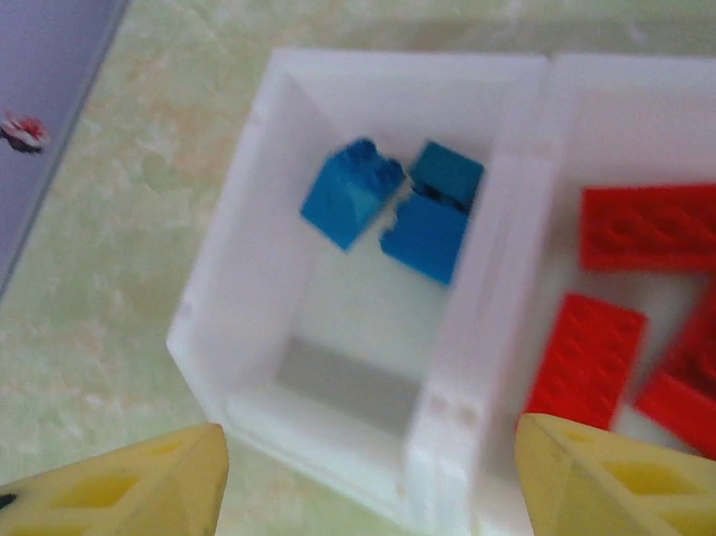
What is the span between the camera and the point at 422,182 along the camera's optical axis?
20.5 centimetres

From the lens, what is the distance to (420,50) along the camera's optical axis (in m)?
0.26

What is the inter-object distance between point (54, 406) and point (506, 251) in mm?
337

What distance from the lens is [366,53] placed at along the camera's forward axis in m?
0.18

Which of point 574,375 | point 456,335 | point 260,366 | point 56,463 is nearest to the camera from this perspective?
point 456,335

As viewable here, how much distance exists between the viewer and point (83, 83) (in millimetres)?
466

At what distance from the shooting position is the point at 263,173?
0.651 feet

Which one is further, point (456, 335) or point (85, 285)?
point (85, 285)

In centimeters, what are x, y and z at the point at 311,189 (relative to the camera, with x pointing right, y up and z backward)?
(-2.4, 4.1, -22.8)

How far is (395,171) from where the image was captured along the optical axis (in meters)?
0.21

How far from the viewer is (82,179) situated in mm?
362

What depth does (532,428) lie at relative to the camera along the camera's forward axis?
8.4cm

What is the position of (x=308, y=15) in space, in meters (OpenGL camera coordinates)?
(-0.035, 0.177, -0.304)

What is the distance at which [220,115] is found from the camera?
12.43 inches

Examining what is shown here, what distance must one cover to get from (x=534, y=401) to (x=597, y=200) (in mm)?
87

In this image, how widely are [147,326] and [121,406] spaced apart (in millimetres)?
55

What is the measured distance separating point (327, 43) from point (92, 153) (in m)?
0.22

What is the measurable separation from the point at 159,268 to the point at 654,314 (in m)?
0.29

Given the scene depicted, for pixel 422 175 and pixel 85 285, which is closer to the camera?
pixel 422 175

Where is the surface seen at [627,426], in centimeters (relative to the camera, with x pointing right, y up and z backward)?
(11.1, -6.5, -17.8)

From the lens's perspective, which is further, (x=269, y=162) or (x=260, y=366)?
(x=260, y=366)

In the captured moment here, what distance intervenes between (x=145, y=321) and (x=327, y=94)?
20.1 centimetres

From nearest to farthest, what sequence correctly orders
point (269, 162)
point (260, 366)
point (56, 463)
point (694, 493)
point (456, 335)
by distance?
point (694, 493) → point (456, 335) → point (269, 162) → point (260, 366) → point (56, 463)
